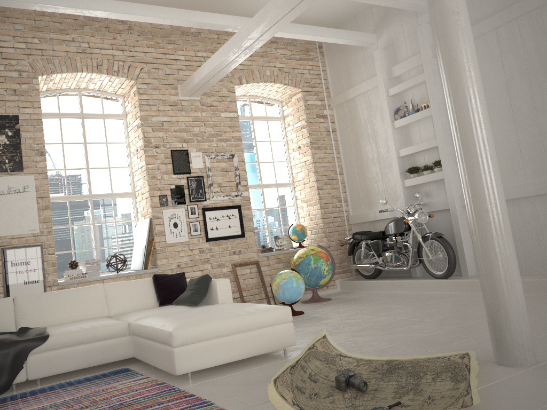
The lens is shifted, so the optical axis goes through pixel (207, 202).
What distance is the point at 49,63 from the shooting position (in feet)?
22.2

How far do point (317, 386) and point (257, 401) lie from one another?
39 cm

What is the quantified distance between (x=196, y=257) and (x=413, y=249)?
130 inches

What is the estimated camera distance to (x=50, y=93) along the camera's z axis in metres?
7.39

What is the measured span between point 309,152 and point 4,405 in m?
6.56

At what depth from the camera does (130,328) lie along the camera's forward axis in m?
4.56

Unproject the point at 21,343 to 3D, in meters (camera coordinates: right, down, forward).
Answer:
(-1.62, 1.22, 4.15)

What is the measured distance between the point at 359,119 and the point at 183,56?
10.9 ft

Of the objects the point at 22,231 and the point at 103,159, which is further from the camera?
the point at 103,159

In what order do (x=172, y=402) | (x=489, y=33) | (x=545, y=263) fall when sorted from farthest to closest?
(x=489, y=33)
(x=545, y=263)
(x=172, y=402)

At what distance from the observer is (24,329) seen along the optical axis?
190 inches

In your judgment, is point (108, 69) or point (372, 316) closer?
point (372, 316)

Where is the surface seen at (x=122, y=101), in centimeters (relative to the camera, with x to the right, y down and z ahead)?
(-142, -168, 790)

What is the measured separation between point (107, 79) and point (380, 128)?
15.1 feet

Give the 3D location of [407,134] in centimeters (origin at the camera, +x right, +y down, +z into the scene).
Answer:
(320, -109, 762)

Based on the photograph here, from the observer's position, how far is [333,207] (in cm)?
869

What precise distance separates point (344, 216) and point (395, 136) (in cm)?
178

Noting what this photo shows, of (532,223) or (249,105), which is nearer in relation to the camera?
(532,223)

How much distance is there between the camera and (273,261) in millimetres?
7928

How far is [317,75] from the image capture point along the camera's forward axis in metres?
9.00

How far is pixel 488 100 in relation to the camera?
6426 millimetres

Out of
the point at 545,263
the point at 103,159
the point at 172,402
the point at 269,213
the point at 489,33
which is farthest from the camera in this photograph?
the point at 269,213

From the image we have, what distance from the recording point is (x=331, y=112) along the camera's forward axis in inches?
355
